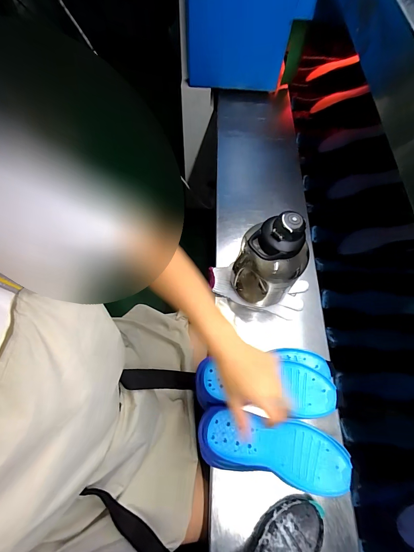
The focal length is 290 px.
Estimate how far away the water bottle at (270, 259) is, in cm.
56.0
